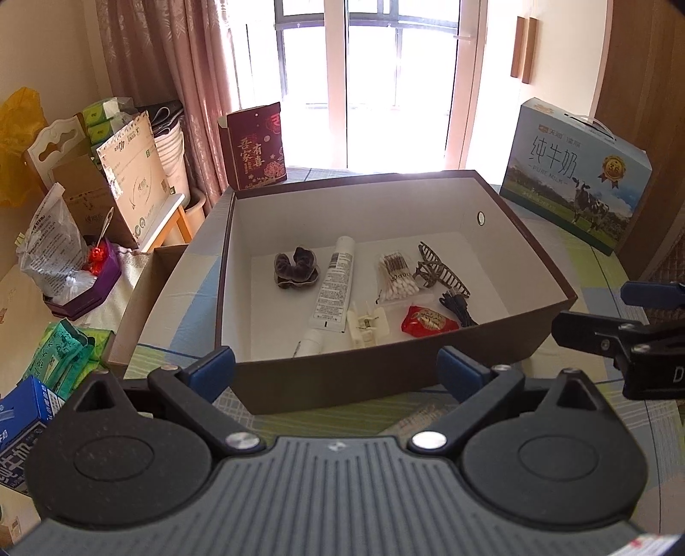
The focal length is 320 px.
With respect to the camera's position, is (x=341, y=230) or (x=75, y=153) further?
(x=75, y=153)

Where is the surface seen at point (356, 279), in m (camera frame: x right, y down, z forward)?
(0.027, 0.009, 0.436)

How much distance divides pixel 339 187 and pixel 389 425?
29.6cm

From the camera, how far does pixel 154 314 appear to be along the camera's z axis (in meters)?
0.398

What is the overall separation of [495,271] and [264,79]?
2776 mm

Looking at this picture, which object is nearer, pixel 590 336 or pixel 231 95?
pixel 590 336

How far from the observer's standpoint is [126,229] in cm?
93.6

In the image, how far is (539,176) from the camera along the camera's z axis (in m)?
0.498

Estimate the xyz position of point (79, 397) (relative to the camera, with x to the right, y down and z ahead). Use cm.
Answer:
(-7.3, 3.6, 6.4)

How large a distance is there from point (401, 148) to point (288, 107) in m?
1.551

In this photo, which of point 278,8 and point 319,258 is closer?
point 319,258

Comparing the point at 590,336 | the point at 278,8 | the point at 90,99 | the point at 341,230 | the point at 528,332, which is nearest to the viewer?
the point at 590,336

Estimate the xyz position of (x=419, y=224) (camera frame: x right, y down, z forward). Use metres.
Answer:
(0.127, -0.074, 0.476)

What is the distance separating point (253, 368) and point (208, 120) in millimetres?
1480

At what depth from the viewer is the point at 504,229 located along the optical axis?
37.4cm

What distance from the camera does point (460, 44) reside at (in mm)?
1163

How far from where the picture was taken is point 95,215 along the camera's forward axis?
86.6 cm

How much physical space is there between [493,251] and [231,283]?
0.344m

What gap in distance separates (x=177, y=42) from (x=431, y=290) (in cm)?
146.8

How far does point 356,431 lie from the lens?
0.298 m

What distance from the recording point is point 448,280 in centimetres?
42.5

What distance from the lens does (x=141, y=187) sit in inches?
40.35

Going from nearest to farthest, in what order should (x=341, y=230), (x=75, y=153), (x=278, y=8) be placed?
(x=341, y=230)
(x=75, y=153)
(x=278, y=8)
